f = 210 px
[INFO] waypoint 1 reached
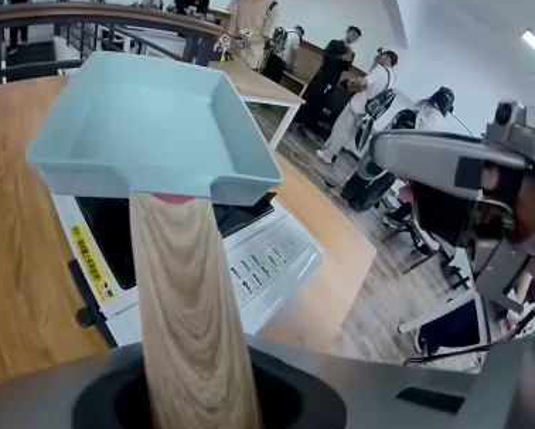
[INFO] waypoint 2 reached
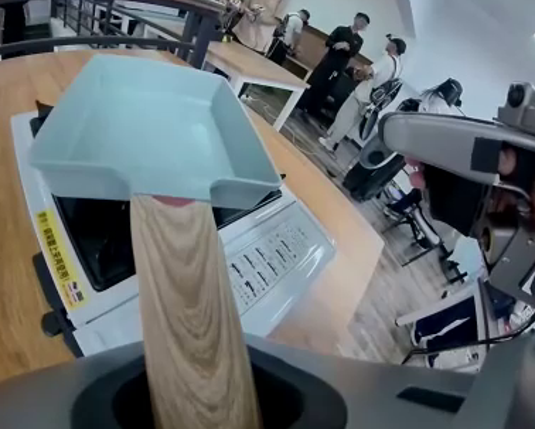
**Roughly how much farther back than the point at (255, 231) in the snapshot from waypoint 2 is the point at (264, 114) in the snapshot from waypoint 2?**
102.9 inches.

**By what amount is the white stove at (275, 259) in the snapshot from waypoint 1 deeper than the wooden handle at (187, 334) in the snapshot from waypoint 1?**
The white stove at (275, 259) in the snapshot from waypoint 1 is 6.6 inches farther back.

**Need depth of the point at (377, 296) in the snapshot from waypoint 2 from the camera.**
It's 68.8 inches away.

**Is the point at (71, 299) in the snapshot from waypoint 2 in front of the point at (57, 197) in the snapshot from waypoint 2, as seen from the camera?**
yes

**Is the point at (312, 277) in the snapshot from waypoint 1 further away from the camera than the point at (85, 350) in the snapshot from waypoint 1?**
yes

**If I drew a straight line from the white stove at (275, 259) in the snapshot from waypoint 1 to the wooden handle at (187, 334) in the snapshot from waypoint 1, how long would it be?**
approx 6.7 inches

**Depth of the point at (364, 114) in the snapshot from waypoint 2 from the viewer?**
Around 110.0 inches.

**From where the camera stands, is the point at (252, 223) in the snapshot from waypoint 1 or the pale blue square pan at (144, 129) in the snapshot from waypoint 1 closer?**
The pale blue square pan at (144, 129) in the snapshot from waypoint 1 is the nearer one.

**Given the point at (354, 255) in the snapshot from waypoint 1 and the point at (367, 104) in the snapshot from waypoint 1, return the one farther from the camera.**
It would be the point at (367, 104) in the snapshot from waypoint 1.

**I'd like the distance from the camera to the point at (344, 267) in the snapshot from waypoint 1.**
17.3 inches.

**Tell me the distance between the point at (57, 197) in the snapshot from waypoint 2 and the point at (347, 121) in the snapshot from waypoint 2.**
Straight line: 129.0 inches.

